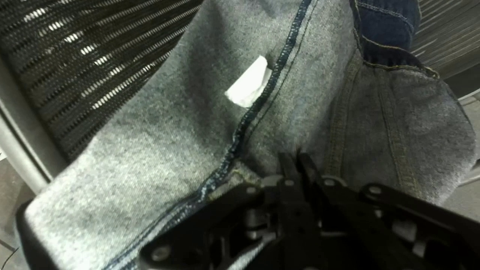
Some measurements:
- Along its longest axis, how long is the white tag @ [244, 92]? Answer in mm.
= 33
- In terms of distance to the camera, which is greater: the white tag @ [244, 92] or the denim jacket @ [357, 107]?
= denim jacket
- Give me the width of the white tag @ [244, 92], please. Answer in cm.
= 1.8
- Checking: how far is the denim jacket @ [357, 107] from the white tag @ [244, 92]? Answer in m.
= 0.128
